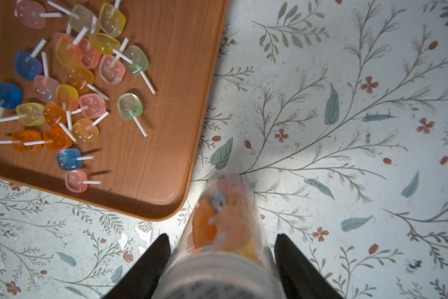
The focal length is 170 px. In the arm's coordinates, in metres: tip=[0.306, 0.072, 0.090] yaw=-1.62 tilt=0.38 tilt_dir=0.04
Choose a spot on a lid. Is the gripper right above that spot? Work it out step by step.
Lid: pixel (219, 283)
Spot straight below the gripper: (228, 194)
Error right in the image ≈ -0.001 m
Error up in the image ≈ 0.013 m (as if seen from straight overhead; perspective puts the point's pixel below the landing spot)
Image right, in the arm's axes = (cos(yaw), sin(yaw)) = (cos(-1.62), sin(-1.62)) = (-0.049, -0.999)
Image up, in the arm's axes = (-sin(yaw), cos(yaw)) = (0.999, -0.049)
Move = error right × image right + error up × image up = -0.001 × (-0.049, -0.999) + 0.013 × (0.999, -0.049) = (0.013, 0.000) m
Goal = tip + move = (0.306, 0.072) + (0.013, 0.000) = (0.319, 0.072) m
Length of the move = √(0.013² + 0.000²) = 0.013 m
Lined up (within 0.02 m)? 0.013 < 0.02, so yes
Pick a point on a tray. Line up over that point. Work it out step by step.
Tray: pixel (142, 168)
Spot straight below the gripper: (228, 194)
Error right in the image ≈ -0.087 m
Error up in the image ≈ 0.025 m
Image right, in the arm's axes = (cos(yaw), sin(yaw)) = (cos(-1.62), sin(-1.62)) = (-0.049, -0.999)
Image up, in the arm's axes = (-sin(yaw), cos(yaw)) = (0.999, -0.049)
Move = error right × image right + error up × image up = -0.087 × (-0.049, -0.999) + 0.025 × (0.999, -0.049) = (0.029, 0.086) m
Goal = tip + move = (0.306, 0.072) + (0.029, 0.086) = (0.335, 0.158) m
Length of the move = √(0.029² + 0.086²) = 0.091 m
Lined up to begin with (within 0.02 m)? 0.091 ≥ 0.02, so no
